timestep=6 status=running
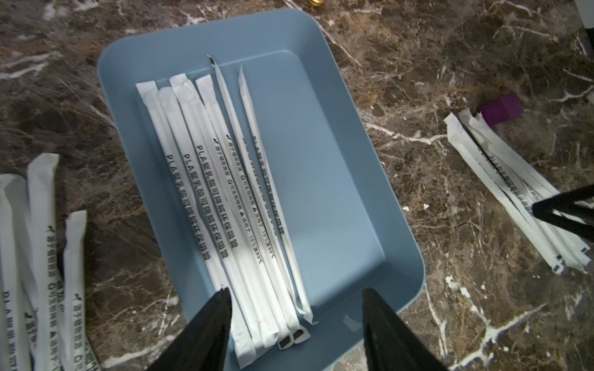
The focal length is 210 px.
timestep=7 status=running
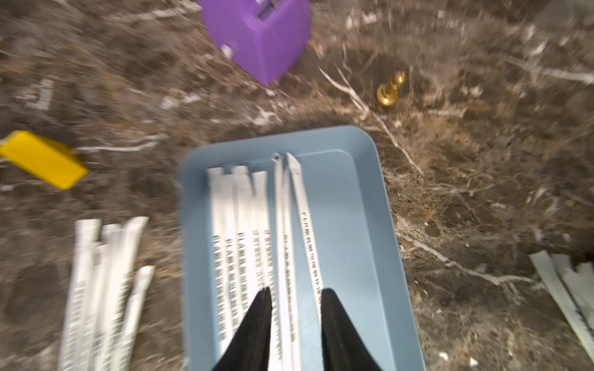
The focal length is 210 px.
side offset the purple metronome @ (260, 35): 2.9 cm left
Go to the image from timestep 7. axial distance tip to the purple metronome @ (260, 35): 17.2 cm
